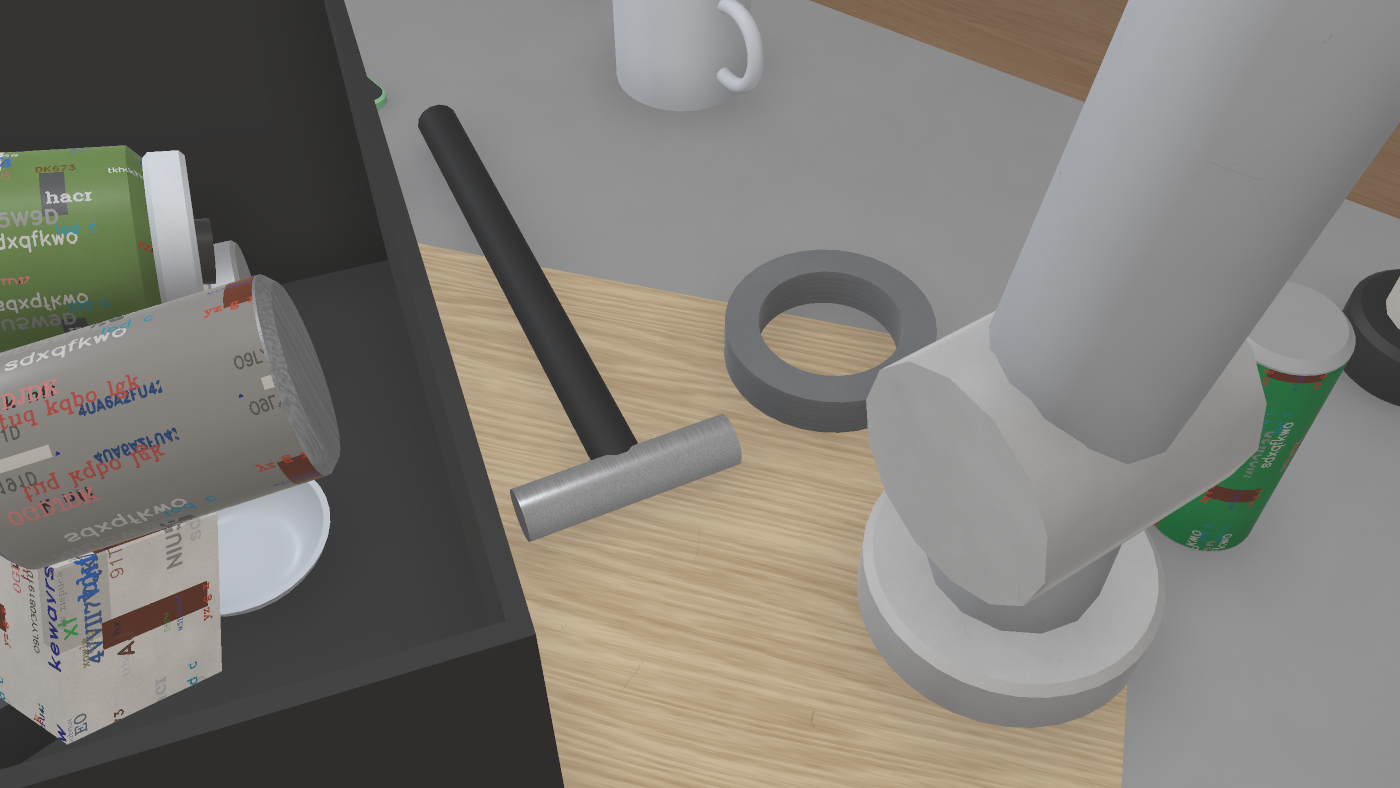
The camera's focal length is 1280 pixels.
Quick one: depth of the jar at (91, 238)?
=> 44.9 cm.
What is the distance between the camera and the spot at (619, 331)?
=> 70.0 cm.
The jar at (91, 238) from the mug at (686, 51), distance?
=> 43.3 cm.
